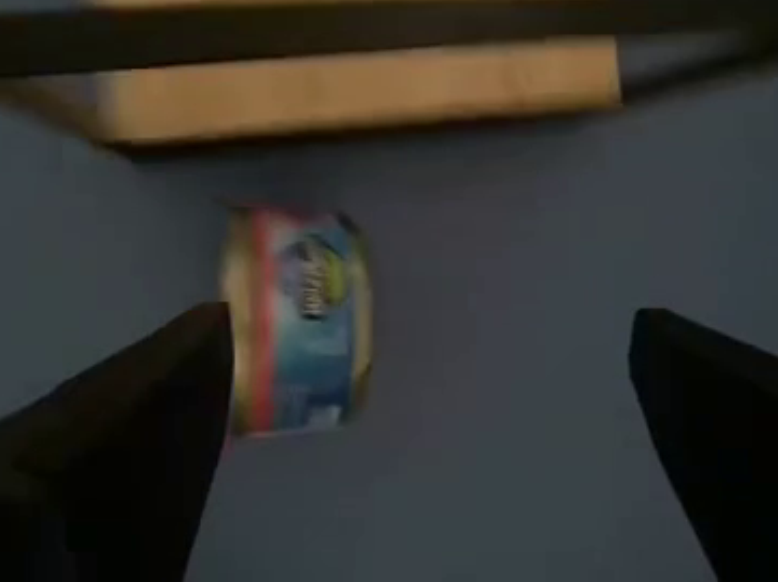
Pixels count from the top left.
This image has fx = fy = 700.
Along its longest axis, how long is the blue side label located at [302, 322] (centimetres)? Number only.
7.0

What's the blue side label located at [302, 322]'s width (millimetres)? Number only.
26

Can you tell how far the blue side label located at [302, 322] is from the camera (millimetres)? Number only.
223

